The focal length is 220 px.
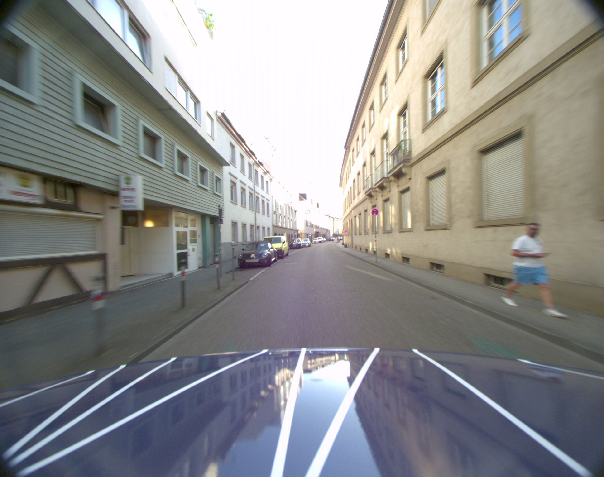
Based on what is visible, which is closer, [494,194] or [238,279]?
[494,194]

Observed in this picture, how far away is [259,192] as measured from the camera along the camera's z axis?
77.6 ft

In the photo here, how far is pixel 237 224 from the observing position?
17.3 metres

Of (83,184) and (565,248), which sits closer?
(565,248)

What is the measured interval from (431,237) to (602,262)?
17.6 ft

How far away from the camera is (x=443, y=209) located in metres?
8.16

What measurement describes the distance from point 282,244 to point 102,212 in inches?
479

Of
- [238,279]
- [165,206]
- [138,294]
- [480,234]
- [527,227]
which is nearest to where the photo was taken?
[527,227]

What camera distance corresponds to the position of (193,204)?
10353 millimetres

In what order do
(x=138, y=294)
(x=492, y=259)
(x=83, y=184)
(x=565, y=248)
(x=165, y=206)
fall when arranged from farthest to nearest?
(x=165, y=206), (x=138, y=294), (x=492, y=259), (x=83, y=184), (x=565, y=248)

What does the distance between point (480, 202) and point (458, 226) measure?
3.68ft

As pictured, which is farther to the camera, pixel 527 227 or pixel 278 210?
pixel 278 210

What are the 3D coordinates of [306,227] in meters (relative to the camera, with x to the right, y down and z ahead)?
(1.31, -3.09, 63.87)

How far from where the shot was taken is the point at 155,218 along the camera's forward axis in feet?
30.1

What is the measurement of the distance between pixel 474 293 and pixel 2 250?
1107 centimetres

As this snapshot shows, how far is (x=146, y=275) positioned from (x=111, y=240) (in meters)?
3.31

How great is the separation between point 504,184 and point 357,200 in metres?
18.5

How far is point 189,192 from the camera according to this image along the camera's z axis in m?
10.0

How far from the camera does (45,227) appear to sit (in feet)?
15.8

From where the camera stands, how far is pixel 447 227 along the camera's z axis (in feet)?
24.8

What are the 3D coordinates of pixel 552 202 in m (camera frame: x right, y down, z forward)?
(5.00, -0.71, 4.27)

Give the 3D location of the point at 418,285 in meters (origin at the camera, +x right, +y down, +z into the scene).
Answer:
(4.68, 1.90, 8.62)

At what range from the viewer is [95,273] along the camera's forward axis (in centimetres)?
583
